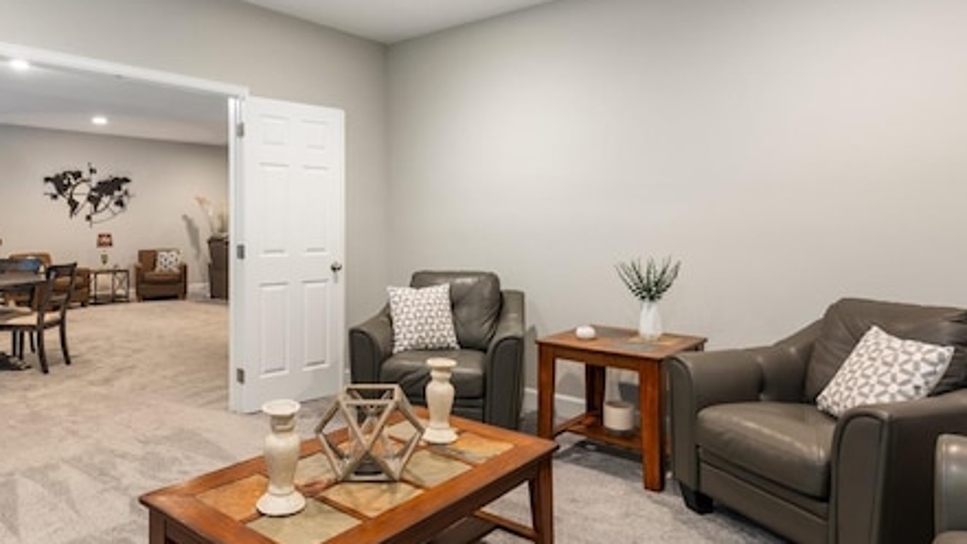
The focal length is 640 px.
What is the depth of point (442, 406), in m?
2.262
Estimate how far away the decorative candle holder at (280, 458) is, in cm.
170.2
